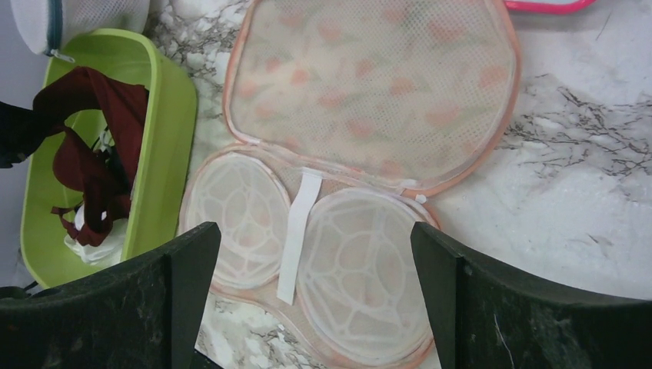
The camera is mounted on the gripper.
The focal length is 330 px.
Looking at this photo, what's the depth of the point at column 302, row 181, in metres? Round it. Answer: I'd say 0.34m.
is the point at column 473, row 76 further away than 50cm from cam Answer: No.
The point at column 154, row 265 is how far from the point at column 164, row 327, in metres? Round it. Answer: approx 0.02m
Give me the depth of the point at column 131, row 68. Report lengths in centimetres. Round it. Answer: The depth is 50cm.
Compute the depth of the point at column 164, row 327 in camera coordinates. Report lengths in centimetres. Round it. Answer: Estimated at 10cm.
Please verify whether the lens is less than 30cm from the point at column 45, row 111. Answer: No.
